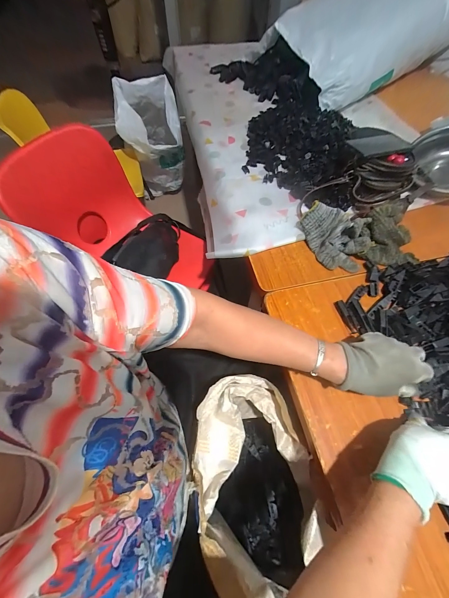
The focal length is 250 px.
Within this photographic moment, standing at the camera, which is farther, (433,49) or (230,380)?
(433,49)

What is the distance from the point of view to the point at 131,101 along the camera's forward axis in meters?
1.02

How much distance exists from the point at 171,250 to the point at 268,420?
49.9 centimetres

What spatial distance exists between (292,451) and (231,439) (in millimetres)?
115

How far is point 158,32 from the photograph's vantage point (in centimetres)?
167.6

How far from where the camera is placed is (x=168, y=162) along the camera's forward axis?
42.72 inches

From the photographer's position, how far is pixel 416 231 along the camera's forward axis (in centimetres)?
56.5

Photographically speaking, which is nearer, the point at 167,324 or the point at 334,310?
the point at 167,324

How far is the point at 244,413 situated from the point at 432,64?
1.45m

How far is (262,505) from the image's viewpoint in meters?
0.53

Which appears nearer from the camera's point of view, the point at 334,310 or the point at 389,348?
the point at 389,348

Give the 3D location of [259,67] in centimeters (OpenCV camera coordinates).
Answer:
(12.5, -82.7, 89.0)

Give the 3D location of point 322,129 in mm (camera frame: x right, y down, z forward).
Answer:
(272, -473, 695)

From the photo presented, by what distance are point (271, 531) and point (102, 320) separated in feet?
1.95

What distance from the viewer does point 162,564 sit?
0.849 ft

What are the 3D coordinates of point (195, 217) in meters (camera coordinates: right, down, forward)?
(-0.175, -0.496, 1.519)

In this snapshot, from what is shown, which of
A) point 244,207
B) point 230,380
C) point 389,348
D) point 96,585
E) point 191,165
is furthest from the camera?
point 191,165

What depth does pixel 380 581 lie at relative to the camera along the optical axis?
0.687ft

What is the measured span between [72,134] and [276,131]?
0.53 m

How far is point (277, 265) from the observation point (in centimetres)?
51.9

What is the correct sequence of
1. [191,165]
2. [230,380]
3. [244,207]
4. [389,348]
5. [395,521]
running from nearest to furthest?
[395,521], [389,348], [230,380], [244,207], [191,165]

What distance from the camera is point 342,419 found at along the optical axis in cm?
38.5

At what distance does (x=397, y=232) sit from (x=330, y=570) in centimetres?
55.4
